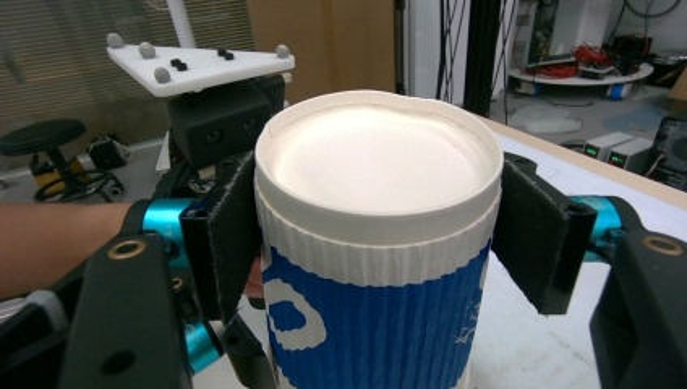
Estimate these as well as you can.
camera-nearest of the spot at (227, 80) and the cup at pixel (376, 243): cup at pixel (376, 243)
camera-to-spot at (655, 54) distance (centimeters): 259.4
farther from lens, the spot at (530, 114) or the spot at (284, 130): spot at (530, 114)
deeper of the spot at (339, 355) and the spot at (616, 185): spot at (616, 185)
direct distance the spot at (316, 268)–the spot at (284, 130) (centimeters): 4.1
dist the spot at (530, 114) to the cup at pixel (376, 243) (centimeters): 262.2
